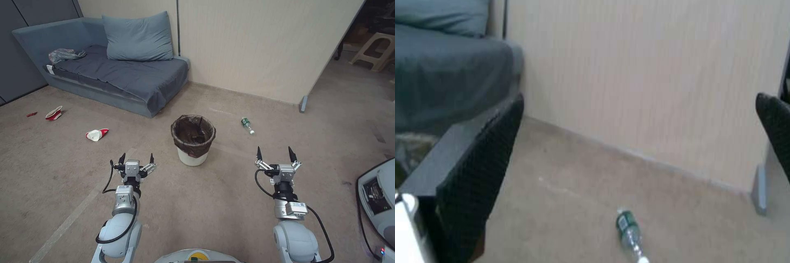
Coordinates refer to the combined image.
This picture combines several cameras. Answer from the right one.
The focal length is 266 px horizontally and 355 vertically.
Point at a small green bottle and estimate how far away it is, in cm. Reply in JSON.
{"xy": [630, 234], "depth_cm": 69.8}
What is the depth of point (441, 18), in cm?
116.6
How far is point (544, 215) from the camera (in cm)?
77.2
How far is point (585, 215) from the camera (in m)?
0.812
